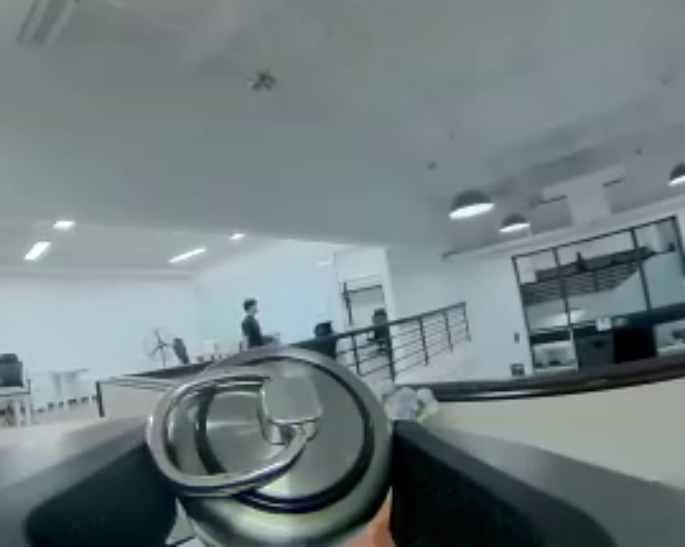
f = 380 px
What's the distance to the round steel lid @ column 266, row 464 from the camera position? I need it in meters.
0.087
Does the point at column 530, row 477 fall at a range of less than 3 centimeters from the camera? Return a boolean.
false
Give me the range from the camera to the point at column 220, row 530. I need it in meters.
0.086
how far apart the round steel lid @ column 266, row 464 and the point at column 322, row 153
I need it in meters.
4.524
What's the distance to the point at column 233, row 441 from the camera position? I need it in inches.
3.7
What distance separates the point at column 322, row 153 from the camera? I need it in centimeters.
436.4
